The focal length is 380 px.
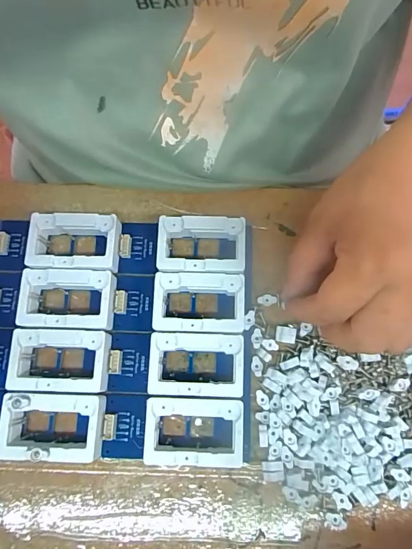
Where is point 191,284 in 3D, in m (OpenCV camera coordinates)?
(-0.009, 0.007, 0.258)

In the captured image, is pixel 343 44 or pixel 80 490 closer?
pixel 343 44

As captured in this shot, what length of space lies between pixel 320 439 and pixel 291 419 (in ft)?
0.070

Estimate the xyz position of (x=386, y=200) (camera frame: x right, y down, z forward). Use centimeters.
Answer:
(9.2, -3.8, 19.2)

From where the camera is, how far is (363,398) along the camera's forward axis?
0.235m

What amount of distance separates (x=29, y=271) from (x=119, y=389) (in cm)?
10.1

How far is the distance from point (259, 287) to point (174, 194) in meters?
0.097

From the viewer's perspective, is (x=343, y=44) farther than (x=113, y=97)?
No

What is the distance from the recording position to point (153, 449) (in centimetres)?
22.8

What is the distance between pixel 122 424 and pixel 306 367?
0.417 ft

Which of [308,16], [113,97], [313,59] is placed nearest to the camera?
[308,16]

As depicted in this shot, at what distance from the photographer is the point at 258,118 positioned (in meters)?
0.255

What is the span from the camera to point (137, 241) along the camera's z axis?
0.927ft

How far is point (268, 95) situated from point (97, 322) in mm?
183

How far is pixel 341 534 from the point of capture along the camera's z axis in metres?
0.226

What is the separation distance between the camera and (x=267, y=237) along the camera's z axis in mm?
283

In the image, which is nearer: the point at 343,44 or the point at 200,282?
the point at 343,44

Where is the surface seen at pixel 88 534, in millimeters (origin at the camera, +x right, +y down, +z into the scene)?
(-73, 163, 232)

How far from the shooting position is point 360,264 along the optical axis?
0.193m

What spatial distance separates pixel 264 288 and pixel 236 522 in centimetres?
15.2

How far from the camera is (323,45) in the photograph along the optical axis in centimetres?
21.4

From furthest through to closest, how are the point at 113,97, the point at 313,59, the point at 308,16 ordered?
the point at 113,97 > the point at 313,59 > the point at 308,16

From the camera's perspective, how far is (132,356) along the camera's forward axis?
0.849ft
